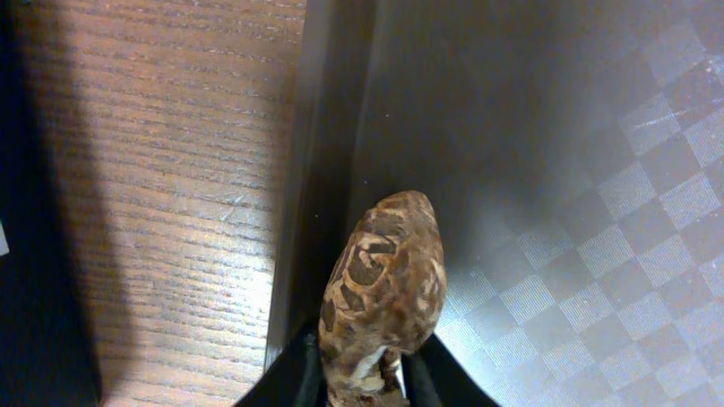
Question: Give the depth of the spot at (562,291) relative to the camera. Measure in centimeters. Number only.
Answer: 10.5

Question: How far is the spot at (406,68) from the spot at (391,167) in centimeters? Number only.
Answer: 2.5

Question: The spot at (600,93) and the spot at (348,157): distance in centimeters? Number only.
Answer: 6.6

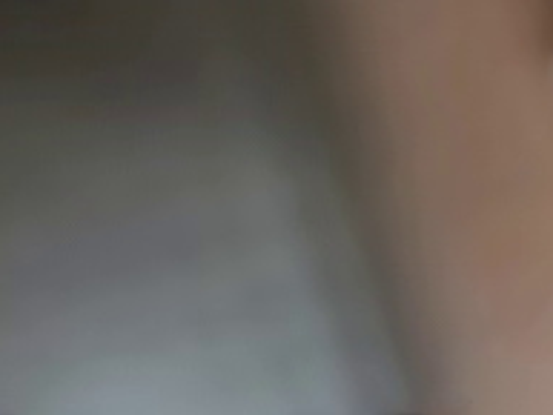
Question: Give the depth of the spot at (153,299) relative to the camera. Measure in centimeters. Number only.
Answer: 23.1

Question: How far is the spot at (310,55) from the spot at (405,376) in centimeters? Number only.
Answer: 8.6

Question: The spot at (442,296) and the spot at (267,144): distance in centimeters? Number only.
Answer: 6.0

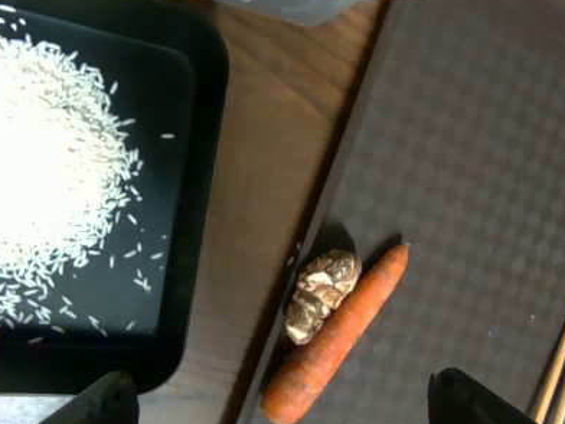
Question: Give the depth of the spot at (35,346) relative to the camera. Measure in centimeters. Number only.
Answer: 24.2

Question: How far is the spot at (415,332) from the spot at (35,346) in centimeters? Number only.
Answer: 23.6

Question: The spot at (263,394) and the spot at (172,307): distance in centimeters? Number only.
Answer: 7.6

